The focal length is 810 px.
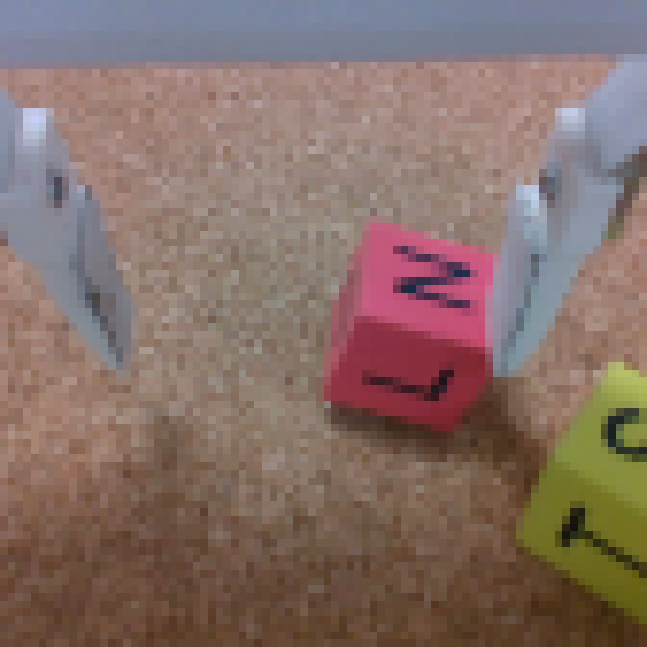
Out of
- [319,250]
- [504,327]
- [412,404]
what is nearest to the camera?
[504,327]

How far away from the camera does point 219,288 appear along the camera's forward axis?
236 mm

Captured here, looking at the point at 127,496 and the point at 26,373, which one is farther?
the point at 26,373

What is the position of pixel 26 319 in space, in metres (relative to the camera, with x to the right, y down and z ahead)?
(-0.083, -0.001, 0.222)

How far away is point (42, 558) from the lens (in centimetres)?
17.6

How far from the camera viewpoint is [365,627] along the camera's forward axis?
17.1 cm

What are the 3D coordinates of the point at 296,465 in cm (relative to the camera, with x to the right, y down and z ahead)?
(-0.9, 3.4, 19.7)

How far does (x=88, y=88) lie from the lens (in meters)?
0.301

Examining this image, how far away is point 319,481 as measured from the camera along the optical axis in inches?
7.65

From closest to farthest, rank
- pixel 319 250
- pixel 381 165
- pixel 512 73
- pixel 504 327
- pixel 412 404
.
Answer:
1. pixel 504 327
2. pixel 412 404
3. pixel 319 250
4. pixel 381 165
5. pixel 512 73

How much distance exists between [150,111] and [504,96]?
136mm

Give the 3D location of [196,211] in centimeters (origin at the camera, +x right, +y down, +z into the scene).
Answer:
(-4.3, -3.6, 25.8)

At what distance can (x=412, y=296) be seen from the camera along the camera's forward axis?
18.4 cm

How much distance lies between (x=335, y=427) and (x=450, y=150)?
13.1 centimetres

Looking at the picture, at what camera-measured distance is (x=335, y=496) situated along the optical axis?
19.2cm

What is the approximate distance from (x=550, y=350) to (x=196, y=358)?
99 millimetres

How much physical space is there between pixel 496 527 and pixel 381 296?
6.1 cm

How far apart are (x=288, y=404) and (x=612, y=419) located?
0.080 metres

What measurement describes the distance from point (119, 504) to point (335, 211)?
121 millimetres

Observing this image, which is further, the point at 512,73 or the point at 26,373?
the point at 512,73

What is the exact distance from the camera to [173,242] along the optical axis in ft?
0.814

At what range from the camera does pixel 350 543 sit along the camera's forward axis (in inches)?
7.25

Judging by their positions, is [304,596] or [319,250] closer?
[304,596]
